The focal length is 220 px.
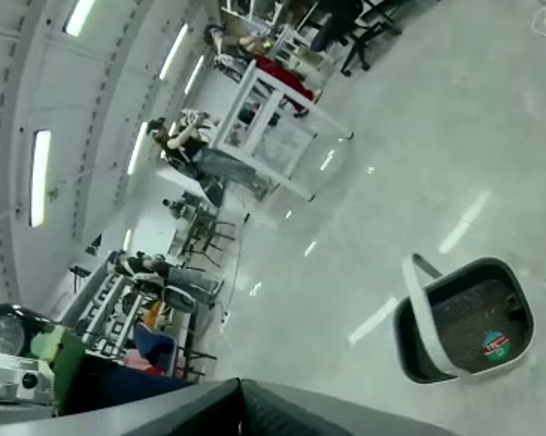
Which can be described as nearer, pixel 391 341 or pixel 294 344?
pixel 391 341

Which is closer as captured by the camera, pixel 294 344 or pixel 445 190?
pixel 445 190

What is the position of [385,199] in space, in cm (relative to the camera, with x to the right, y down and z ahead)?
(52.0, -10.1, 103.0)

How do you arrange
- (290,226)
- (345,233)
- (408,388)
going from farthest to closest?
1. (290,226)
2. (345,233)
3. (408,388)

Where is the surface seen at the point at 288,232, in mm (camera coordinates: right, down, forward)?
(128, 112, 1846)

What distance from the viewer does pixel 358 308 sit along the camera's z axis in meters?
0.848

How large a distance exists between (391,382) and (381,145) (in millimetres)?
1168

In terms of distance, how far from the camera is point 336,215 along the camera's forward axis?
1.338 meters

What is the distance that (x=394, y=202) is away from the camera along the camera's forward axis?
3.180 feet

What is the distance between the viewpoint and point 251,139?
5.103 feet

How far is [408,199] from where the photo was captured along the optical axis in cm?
90.4

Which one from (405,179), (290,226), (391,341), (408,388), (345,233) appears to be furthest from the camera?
(290,226)

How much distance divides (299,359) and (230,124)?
1.419 m

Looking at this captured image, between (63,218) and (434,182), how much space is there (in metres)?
5.185

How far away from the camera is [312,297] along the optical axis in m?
1.149

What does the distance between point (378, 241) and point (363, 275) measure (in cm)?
16.1

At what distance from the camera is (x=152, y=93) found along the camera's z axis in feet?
16.819

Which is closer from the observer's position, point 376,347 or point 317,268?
point 376,347

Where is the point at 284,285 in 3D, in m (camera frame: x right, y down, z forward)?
(0.082, 0.455, 1.481)

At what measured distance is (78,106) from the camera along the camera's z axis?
2.756 metres

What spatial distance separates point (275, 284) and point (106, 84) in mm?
4189

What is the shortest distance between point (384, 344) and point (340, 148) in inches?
54.80

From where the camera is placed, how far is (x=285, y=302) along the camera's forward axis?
4.452 ft
